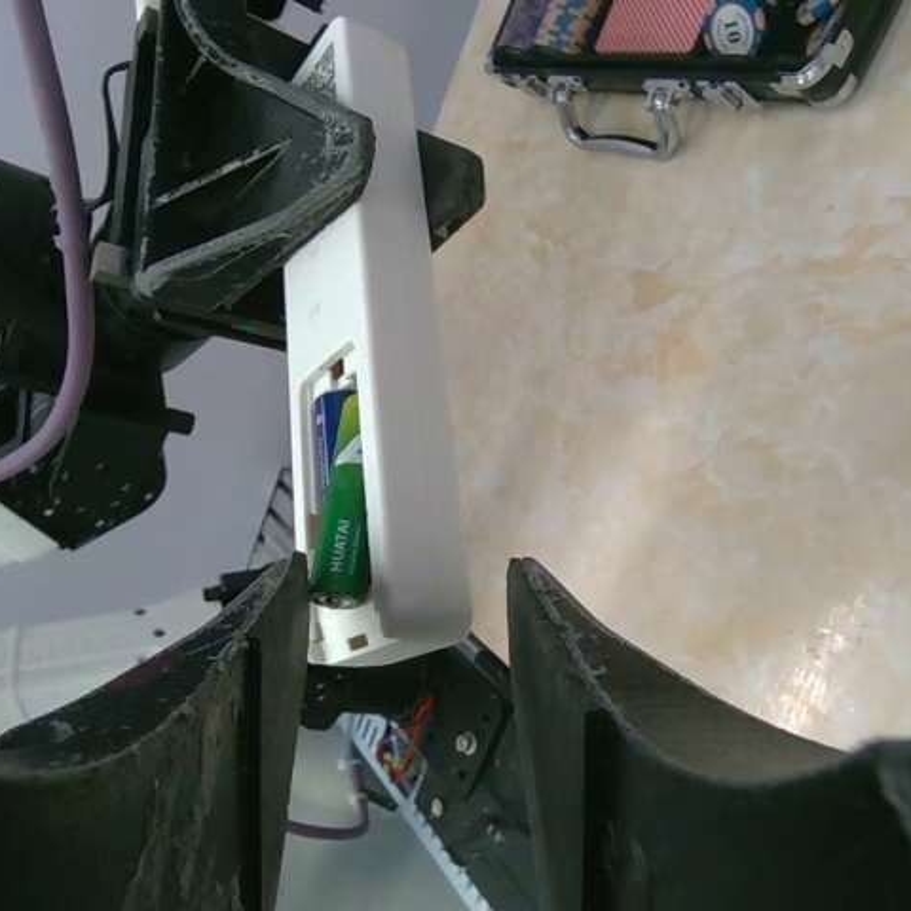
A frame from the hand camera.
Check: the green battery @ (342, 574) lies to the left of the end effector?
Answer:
yes
